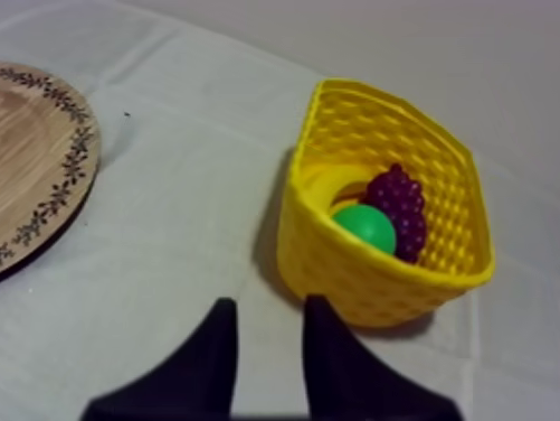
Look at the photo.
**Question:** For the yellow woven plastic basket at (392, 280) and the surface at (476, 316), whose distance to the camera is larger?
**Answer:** The surface at (476, 316)

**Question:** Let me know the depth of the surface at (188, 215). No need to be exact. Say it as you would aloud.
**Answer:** Thirty-seven centimetres

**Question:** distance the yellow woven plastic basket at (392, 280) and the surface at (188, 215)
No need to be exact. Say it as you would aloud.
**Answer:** Nineteen centimetres

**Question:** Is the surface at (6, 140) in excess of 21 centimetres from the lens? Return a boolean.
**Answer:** True

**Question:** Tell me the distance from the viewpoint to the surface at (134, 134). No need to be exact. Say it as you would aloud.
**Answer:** Forty-two centimetres

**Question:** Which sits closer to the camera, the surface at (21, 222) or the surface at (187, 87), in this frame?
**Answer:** The surface at (21, 222)

